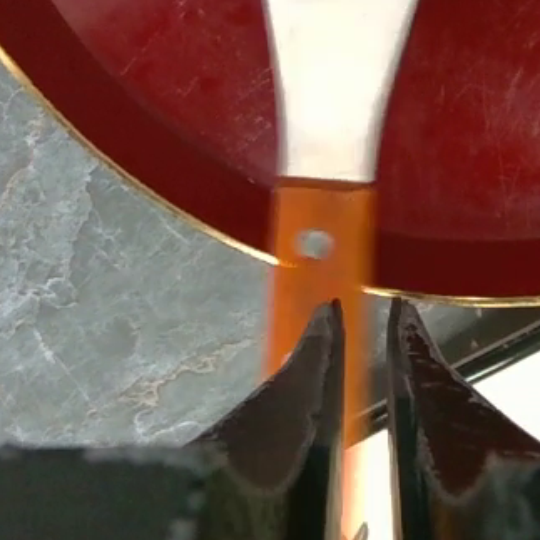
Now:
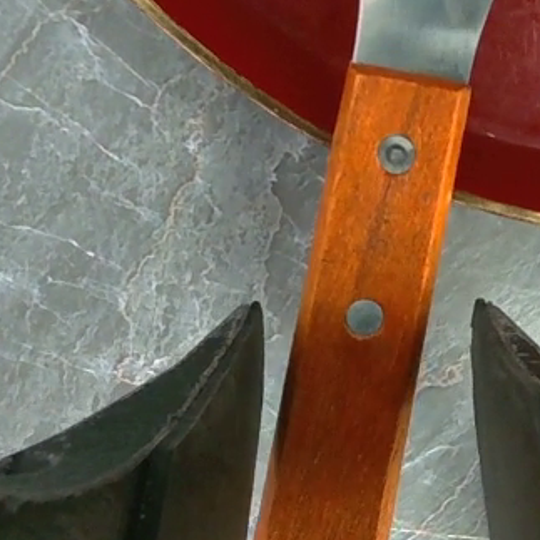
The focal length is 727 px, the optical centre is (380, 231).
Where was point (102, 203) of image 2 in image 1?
out of view
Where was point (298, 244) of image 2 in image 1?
[100, 235]
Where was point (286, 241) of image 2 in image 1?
[91, 230]
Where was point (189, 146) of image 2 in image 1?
[28, 140]
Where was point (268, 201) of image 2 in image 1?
[82, 196]
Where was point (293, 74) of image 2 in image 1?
[96, 104]
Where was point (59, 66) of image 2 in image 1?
out of view
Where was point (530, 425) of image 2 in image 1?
on the gripper
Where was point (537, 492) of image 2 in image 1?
on the gripper
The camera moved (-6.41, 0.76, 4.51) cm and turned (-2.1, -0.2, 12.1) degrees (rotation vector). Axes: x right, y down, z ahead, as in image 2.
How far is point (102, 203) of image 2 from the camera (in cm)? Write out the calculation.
Same point in image 1: out of view, so can't triangulate
Depth by eye: about 17.7 cm
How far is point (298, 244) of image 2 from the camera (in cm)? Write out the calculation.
Same point in image 1: (100, 235)
Lens distortion: small
Without the rotation = (100, 235) rotated by (2.1, 0.2, -12.1) degrees = (107, 267)
Parallax in x = 107 - 298 = -191 px
Pixels from centre = 107 - 380 = -273 px
Depth = (focal length * move right - pixels from centre * move ahead) / parallax = (727 * (-6.41) - (-273) * 4.51) / (-191) = (-4660.07 - (-1231.23)) / (-191) = -3428.84 / (-191) = 18.0 cm
